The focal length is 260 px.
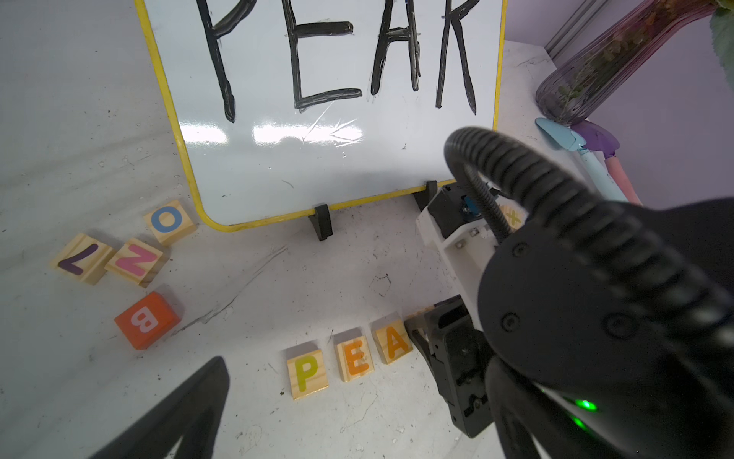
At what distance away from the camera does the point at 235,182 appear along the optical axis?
23.0cm

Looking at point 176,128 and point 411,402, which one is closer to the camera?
point 176,128

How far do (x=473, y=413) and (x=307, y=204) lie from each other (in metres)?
0.21

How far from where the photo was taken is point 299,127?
24.0 centimetres

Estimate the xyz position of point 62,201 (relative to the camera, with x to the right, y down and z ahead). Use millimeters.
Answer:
(-265, -21, 228)

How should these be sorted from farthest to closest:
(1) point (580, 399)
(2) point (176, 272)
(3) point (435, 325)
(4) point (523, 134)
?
(4) point (523, 134) > (2) point (176, 272) > (3) point (435, 325) > (1) point (580, 399)

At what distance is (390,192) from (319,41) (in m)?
0.15

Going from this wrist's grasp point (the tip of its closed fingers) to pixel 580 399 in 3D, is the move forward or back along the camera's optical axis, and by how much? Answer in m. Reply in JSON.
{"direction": "back", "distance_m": 0.026}

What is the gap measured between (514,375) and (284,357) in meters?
0.20

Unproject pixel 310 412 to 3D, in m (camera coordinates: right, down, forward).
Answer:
(-0.043, 0.149, 0.220)

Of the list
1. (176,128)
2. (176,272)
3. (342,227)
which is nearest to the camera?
(176,128)

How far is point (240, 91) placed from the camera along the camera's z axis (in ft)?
0.70

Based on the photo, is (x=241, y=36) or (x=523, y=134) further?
(x=523, y=134)

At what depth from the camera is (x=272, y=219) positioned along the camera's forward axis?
25.1cm

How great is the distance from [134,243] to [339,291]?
0.18m

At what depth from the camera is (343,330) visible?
25.3 cm

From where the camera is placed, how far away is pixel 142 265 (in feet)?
0.70

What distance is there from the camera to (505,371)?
87 mm

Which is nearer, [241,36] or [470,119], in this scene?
[241,36]

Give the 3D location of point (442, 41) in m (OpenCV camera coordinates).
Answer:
(0.086, -0.184, 0.273)

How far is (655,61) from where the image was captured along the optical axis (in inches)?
19.76

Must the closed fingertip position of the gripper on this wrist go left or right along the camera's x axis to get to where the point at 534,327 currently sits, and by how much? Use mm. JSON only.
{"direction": "right", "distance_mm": 53}

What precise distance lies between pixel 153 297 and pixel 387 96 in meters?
0.27

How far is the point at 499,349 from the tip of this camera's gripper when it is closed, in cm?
4.8

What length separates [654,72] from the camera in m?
0.51

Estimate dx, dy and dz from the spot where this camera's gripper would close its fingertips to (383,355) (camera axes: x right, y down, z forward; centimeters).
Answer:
(2.1, 6.3, 14.8)

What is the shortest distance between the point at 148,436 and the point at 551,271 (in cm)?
11.9
